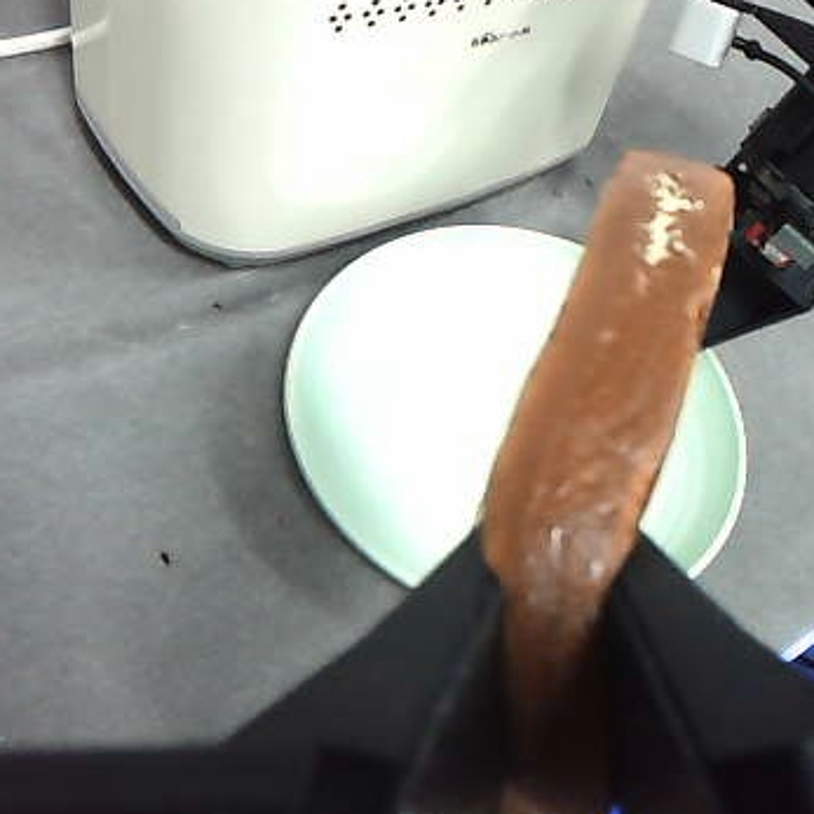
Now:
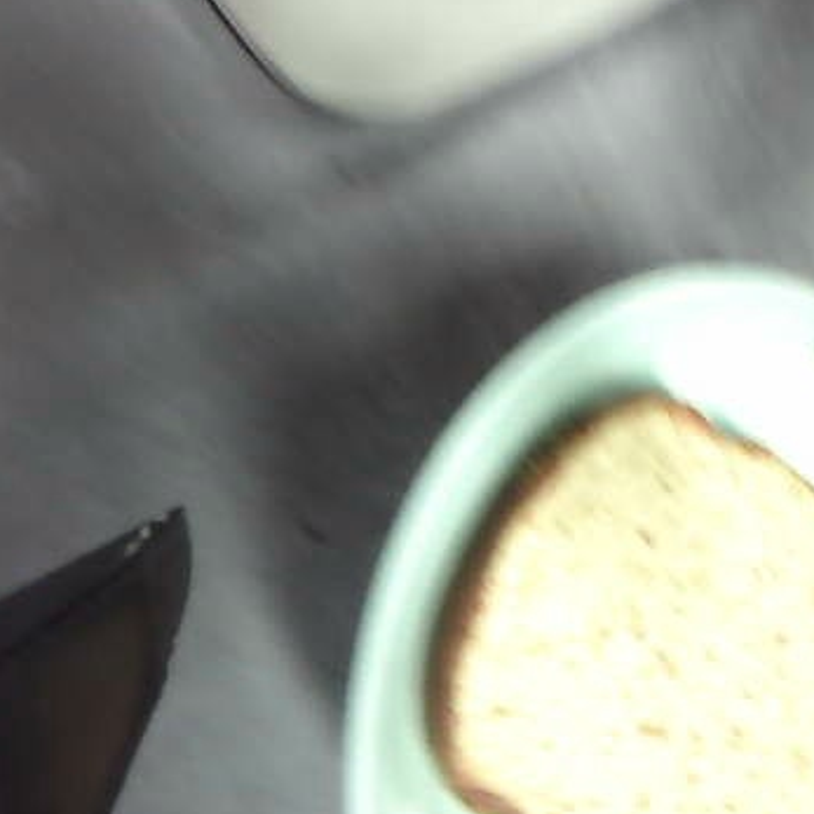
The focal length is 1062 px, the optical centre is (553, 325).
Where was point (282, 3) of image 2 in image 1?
[176, 152]
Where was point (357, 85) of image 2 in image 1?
[230, 221]
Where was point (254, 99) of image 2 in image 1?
[151, 254]
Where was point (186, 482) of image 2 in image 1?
[62, 515]
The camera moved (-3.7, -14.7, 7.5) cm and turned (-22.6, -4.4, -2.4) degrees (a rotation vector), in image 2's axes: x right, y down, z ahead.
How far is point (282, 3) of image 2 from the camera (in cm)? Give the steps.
In image 1: (176, 152)
Lens distortion: small
With the camera's turn undone = (176, 152) rotated by (22.6, 4.4, 2.4) degrees = (232, -341)
Shift in y = -341 - 3 = -344 px
Pixels from centre = -341 - 325 = -666 px
Depth = (focal length * move down - pixels from centre * move ahead) / shift = (1062 * (-14.7) - (-666) * 7.5) / (-344) = (-15611.4 - (-4995)) / (-344) = -10616.4 / (-344) = 30.9 cm
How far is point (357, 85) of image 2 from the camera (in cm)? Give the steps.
In image 1: (230, 221)
Lens distortion: small
With the camera's turn undone = (230, 221) rotated by (22.6, 4.4, 2.4) degrees = (297, -251)
Shift in y = -251 - 85 = -336 px
Pixels from centre = -251 - 325 = -576 px
Depth = (focal length * move down - pixels from centre * move ahead) / shift = (1062 * (-14.7) - (-576) * 7.5) / (-336) = (-15611.4 - (-4320)) / (-336) = -11291.4 / (-336) = 33.6 cm
